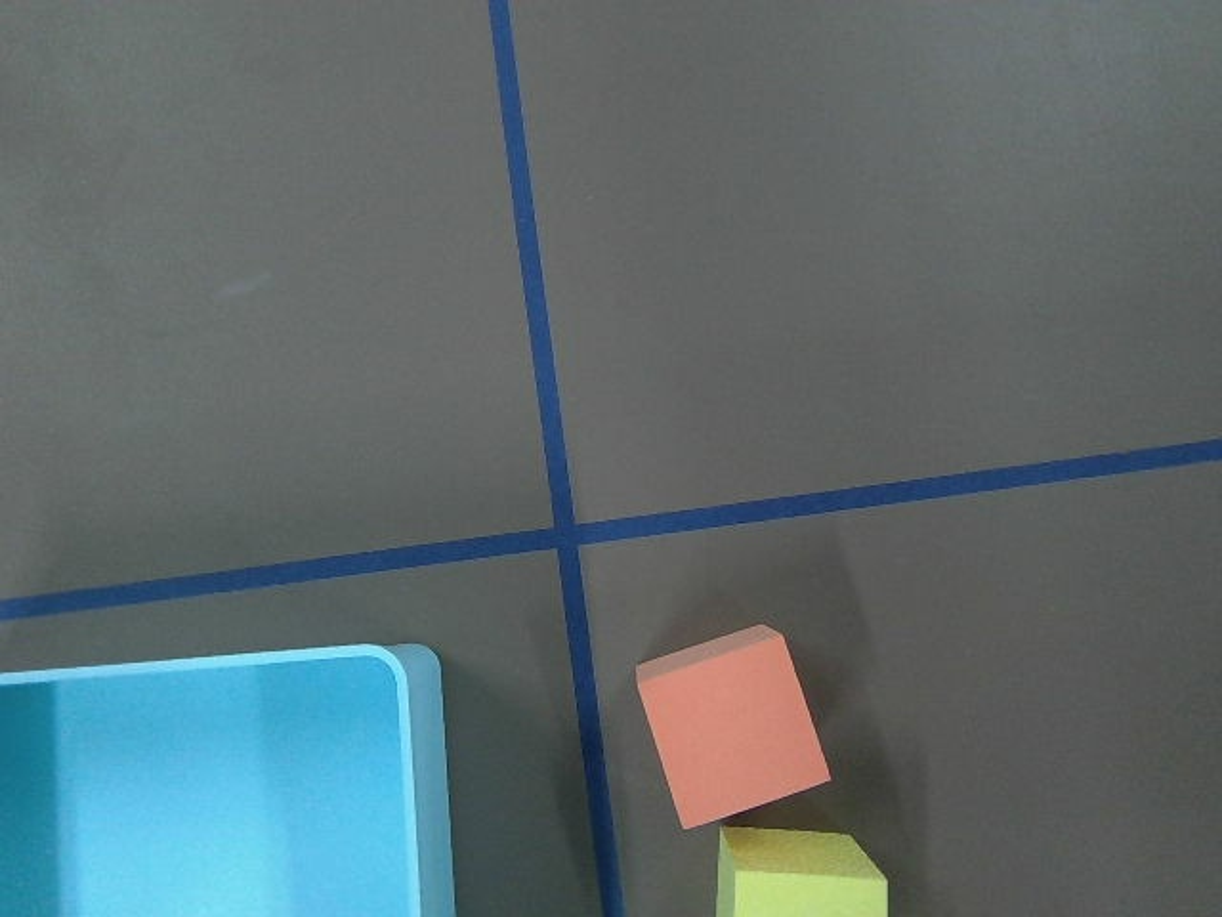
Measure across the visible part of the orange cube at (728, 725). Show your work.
True size ≈ 5.9 cm
Opposite edges: (660, 748), (803, 700)
Size in pixels = √((803 − 660)² + (748 − 700)²) = 151 px
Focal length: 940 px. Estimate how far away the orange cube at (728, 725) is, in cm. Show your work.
Depth = focal length × true size / size in pixels = 940 × 5.9 / 151 = 36.7 cm
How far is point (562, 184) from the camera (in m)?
0.457
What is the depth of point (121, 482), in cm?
44.0
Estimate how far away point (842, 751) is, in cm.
42.5
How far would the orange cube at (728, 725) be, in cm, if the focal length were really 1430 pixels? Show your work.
Depth = focal length × true size / size in pixels = 1430 × 5.9 / 151 = 55.9 cm
